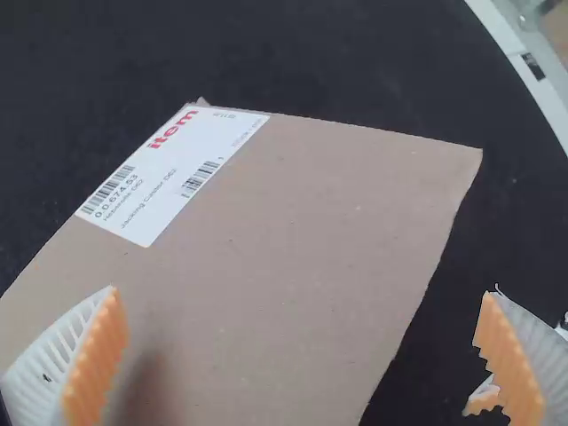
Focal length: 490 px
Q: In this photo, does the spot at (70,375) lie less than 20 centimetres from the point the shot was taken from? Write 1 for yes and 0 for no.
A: 1
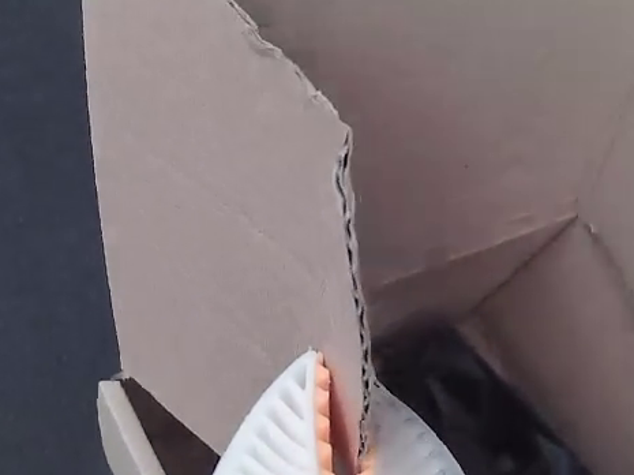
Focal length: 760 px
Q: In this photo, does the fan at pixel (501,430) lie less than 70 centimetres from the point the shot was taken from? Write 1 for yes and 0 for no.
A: 1
